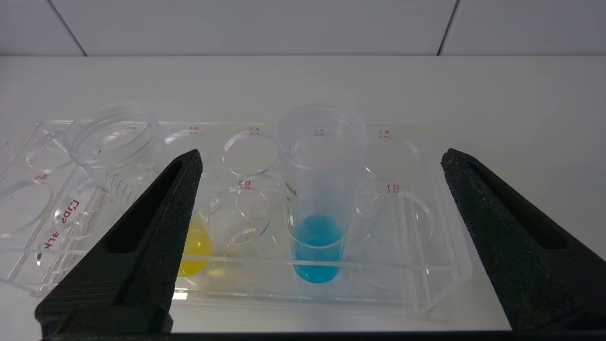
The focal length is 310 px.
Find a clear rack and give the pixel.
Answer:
(425, 279)

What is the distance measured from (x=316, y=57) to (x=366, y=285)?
250 millimetres

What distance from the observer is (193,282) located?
19.9cm

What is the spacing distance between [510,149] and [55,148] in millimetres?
403

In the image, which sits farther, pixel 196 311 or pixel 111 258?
pixel 196 311

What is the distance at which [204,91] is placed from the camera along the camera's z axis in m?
0.315

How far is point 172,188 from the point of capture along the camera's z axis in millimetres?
91

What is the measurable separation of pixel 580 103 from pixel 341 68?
0.233m

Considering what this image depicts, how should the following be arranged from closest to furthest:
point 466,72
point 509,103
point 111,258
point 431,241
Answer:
point 111,258 < point 431,241 < point 509,103 < point 466,72

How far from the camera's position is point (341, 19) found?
0.312m

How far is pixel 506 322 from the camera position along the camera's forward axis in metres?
0.183

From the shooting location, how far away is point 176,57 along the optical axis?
0.352m

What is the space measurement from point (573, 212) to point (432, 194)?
0.335 ft

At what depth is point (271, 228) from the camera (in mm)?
216

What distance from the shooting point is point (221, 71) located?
1.098ft

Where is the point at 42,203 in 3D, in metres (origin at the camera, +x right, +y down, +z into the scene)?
(-0.205, 0.028, 0.240)

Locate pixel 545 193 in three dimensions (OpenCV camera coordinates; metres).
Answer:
(0.190, 0.020, 0.234)
